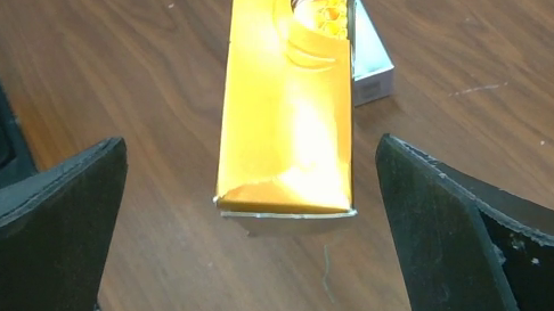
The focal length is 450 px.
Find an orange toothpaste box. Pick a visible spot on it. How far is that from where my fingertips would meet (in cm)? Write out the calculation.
Where the fingertips would meet: at (249, 146), depth ≈ 14.9 cm
Orange toothpaste box: at (284, 176), depth ≈ 12.8 cm
Forward = object depth - fingertip depth = 12.8 - 14.9 = -2.1 cm
Right of the fingertips ≈ 1.0 cm
Down from the fingertips ≈ 0.6 cm
Total distance = √(forward² + right² + down²) = √((-2.1)² + 1.0² + 0.6²) = 2.4 cm
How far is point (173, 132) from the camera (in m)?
0.397
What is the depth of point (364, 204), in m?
0.331
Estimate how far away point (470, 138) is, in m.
0.334
